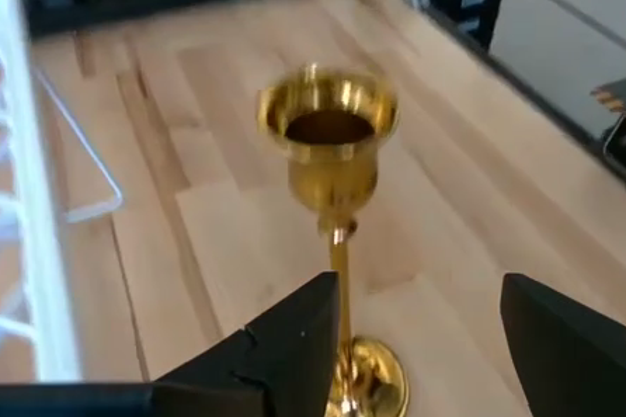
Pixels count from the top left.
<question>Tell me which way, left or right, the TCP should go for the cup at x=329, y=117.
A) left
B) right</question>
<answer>A</answer>
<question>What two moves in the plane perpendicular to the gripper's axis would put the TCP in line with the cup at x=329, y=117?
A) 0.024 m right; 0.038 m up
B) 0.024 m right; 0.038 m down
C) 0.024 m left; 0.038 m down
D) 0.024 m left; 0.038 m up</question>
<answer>D</answer>
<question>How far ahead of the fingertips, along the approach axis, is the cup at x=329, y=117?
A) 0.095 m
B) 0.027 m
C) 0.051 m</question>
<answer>B</answer>
